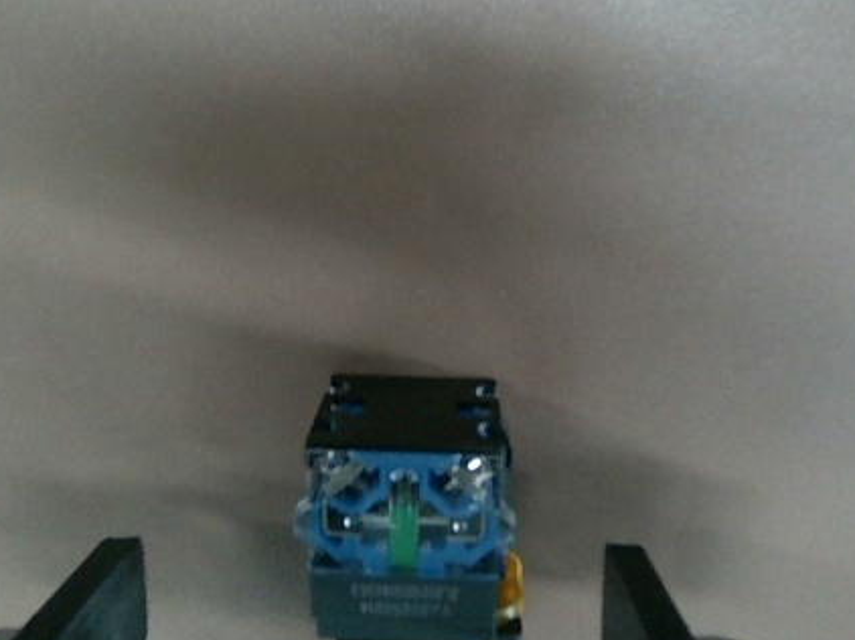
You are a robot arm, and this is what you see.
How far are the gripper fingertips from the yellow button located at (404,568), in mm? The fingertips are 35 mm from the yellow button located at (404,568).
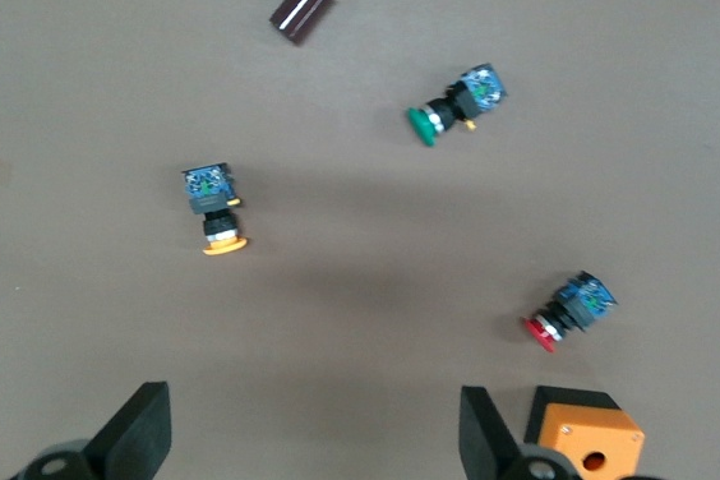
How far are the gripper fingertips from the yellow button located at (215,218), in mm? The fingertips are 298 mm from the yellow button located at (215,218).
